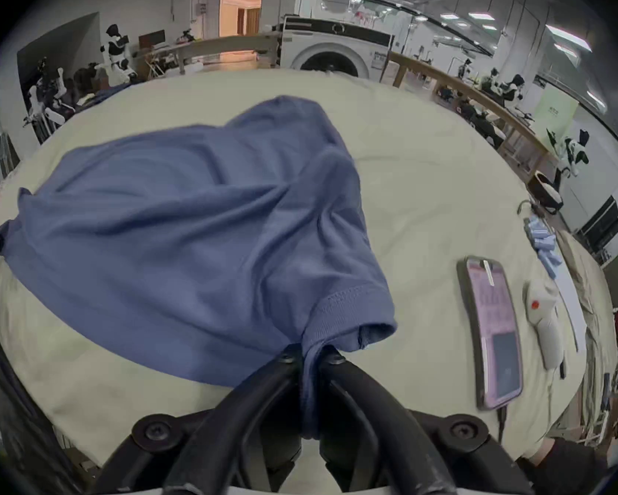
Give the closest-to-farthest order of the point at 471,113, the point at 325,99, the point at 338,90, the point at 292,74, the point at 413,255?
the point at 413,255, the point at 325,99, the point at 338,90, the point at 292,74, the point at 471,113

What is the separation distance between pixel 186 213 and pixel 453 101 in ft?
20.847

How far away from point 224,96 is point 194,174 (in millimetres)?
350

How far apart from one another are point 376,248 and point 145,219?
0.206 metres

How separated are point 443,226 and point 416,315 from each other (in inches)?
4.96

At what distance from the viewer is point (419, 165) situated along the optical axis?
11.32 inches

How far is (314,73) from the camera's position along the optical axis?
23.80 inches

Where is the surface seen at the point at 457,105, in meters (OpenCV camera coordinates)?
(3.466, -3.376, 3.368)

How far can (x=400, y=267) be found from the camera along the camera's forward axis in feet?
0.594

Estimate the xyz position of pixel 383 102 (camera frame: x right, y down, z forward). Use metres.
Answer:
(0.200, -0.397, 0.464)

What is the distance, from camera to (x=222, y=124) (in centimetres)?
29.0

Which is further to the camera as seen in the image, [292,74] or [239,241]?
[292,74]

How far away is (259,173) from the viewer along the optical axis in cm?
18.0

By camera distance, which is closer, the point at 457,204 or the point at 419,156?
the point at 457,204

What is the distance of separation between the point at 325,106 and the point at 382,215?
30.3 centimetres

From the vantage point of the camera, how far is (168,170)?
0.581 ft

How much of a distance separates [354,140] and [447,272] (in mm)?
231

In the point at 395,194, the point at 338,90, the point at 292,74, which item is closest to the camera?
the point at 395,194

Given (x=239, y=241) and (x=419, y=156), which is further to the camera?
(x=419, y=156)

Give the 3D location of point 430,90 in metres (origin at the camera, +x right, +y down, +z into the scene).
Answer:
(3.498, -4.584, 4.304)

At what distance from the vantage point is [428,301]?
16.5cm

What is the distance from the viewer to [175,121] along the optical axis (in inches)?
11.79

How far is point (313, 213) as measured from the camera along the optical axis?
0.160 m
